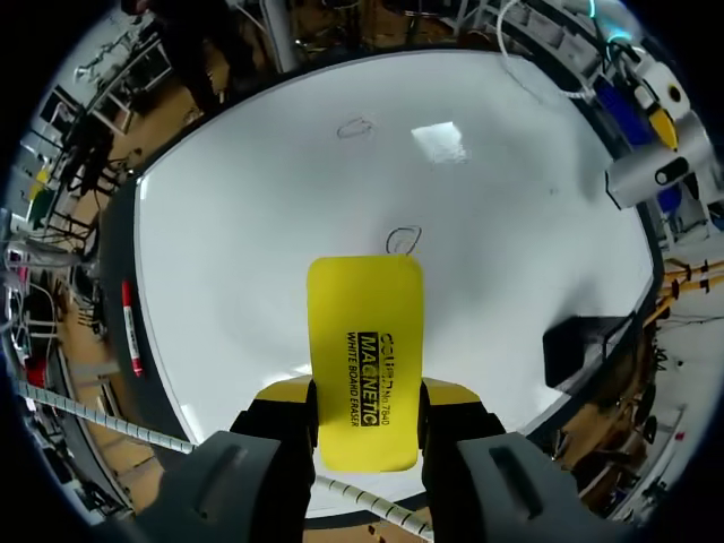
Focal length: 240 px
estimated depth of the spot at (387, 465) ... 8.4 centimetres
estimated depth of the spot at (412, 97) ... 25.5 centimetres
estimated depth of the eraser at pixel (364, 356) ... 8.8 centimetres
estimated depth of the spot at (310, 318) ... 9.0 centimetres
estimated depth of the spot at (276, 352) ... 21.5 centimetres
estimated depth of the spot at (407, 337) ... 8.9 centimetres
